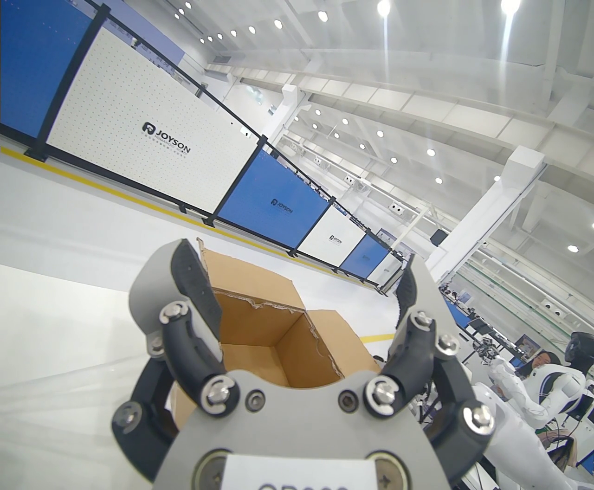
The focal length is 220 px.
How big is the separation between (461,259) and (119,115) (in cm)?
849.7

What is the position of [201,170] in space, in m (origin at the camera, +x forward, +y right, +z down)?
(2.254, -1.044, -0.786)

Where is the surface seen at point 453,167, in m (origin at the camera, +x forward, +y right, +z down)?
(8.441, 5.870, -3.078)

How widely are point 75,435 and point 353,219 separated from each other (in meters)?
4.146

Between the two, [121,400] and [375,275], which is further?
[375,275]

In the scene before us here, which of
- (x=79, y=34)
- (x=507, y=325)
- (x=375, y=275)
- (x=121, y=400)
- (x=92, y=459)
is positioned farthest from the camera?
(x=507, y=325)

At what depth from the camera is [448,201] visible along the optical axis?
8.811 m

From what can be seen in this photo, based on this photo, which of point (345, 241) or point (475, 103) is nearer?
point (345, 241)

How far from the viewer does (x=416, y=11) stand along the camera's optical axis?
609.2cm

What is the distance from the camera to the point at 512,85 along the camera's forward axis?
6234 mm

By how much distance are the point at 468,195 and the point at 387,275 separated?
5.197 metres

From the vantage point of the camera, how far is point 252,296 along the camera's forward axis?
52.0 centimetres

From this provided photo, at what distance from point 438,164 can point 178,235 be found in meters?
9.940

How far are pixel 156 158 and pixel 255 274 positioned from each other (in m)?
2.039

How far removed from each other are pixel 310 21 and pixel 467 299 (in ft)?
40.260

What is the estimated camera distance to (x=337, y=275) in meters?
4.803

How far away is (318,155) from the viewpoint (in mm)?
9799

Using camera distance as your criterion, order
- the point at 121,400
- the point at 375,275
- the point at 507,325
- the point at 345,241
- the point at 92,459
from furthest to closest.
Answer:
the point at 507,325 > the point at 375,275 > the point at 345,241 > the point at 121,400 > the point at 92,459

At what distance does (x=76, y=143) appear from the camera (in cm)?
160.3

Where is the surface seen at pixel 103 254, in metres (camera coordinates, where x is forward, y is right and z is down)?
(1.302, -1.223, 0.049)

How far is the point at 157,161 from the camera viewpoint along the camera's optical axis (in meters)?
1.995

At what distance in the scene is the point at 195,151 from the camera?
212.3cm

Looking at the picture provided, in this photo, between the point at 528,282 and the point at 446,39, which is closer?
the point at 446,39
